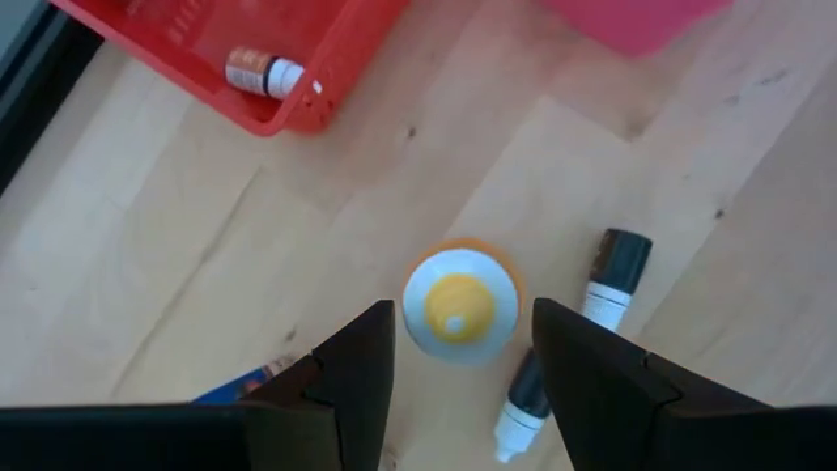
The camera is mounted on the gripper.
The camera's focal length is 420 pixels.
From the fingertips, the distance to the upright orange squeeze bottle comes to 2 centimeters.
